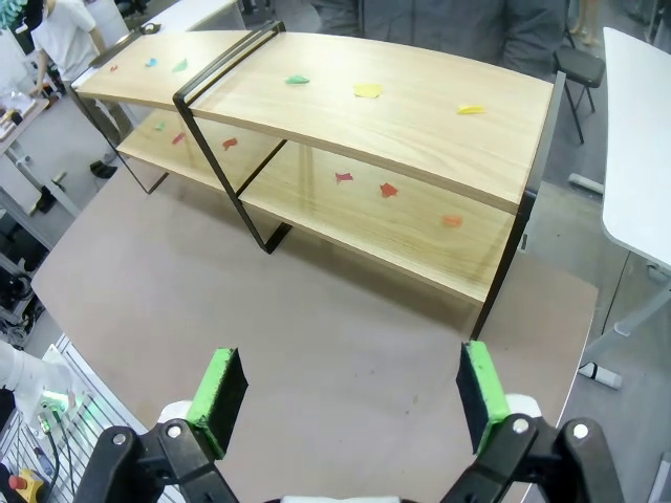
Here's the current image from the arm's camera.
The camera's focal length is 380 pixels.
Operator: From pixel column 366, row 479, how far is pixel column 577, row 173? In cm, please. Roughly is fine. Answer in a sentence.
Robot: Going straight from pixel column 366, row 479 to pixel column 577, row 173 covers 186 centimeters.
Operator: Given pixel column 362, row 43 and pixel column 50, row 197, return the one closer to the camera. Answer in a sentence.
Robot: Of pixel column 362, row 43 and pixel column 50, row 197, the lower depth value goes to pixel column 362, row 43.
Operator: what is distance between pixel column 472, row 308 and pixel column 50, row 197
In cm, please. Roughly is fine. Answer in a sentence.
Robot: From pixel column 472, row 308 to pixel column 50, row 197 it is 332 centimeters.
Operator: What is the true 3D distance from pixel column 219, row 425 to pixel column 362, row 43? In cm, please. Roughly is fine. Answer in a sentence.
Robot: Going straight from pixel column 219, row 425 to pixel column 362, row 43 covers 48 centimeters.
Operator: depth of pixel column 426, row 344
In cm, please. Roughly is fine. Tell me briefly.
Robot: The depth of pixel column 426, row 344 is 57 centimeters.
